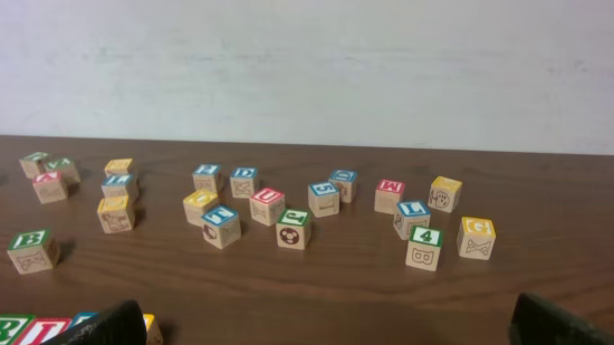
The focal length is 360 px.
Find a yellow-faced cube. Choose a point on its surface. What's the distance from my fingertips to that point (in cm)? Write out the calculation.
Where the fingertips would meet: at (320, 332), depth ≈ 9.5 cm
Yellow-faced cube: at (202, 200), depth ≈ 41.4 cm
Forward = object depth − fingertip depth = 41.4 − 9.5 = 31.9 cm
Right of the fingertips ≈ -13.5 cm
Down from the fingertips ≈ -3.3 cm
Straight-line distance = √(forward² + right² + down²) = √(31.9² + (-13.5)² + (-3.3)²) = 34.8 cm
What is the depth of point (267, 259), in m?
0.372
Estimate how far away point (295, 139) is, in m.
0.631
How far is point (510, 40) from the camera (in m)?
0.528
